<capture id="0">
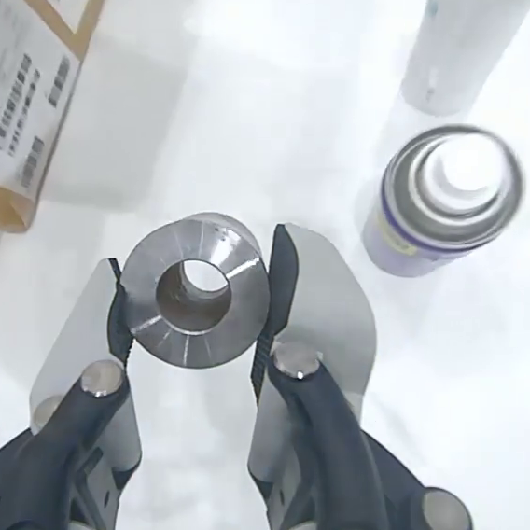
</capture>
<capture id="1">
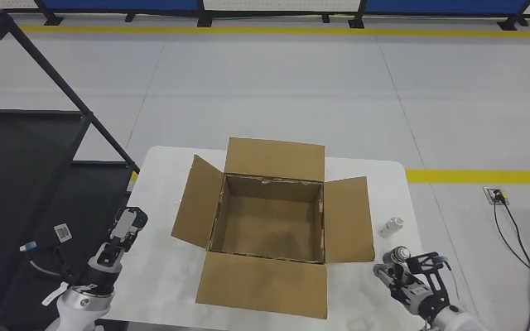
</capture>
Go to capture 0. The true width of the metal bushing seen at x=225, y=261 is 0.036m.
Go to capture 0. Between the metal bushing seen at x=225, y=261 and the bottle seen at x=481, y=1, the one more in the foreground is the metal bushing.
